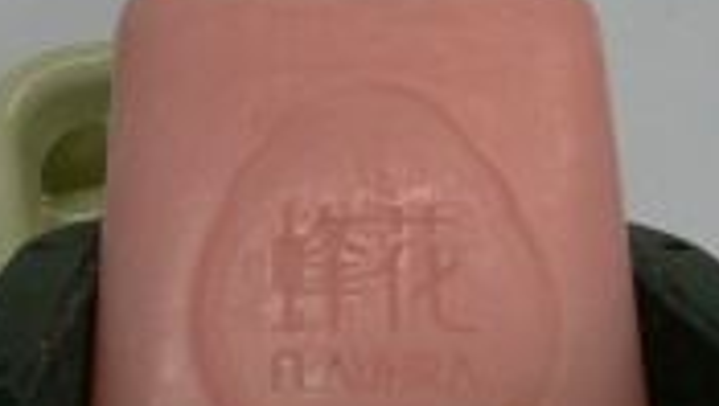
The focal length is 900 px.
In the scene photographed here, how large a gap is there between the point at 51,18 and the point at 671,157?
0.461 feet

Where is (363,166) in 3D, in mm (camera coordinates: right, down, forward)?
(0, -3, 83)

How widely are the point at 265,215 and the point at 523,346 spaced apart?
2.6 centimetres

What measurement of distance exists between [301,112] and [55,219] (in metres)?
0.085

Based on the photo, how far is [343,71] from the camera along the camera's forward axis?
0.286 feet

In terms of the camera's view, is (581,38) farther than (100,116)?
No

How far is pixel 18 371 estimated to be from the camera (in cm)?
6.6

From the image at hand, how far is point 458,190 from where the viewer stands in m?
0.084

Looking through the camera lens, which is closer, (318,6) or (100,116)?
(318,6)

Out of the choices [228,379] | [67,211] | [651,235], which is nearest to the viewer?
[228,379]

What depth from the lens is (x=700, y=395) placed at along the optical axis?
0.260 feet

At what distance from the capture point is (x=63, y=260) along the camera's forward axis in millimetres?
85

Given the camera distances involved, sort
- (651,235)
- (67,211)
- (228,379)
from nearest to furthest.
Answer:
(228,379) < (651,235) < (67,211)

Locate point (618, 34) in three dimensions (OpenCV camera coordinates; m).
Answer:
(0.060, -0.039, 0.218)

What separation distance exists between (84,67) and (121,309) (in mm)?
86

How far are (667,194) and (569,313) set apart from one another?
126 mm

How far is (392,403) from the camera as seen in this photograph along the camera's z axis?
0.077m

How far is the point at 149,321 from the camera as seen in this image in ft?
0.255

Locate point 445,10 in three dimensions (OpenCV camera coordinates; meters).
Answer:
(0.008, -0.019, 0.091)

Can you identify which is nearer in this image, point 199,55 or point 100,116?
point 199,55

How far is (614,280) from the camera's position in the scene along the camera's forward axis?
0.085 m

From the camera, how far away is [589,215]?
86mm

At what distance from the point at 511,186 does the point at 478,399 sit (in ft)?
0.067
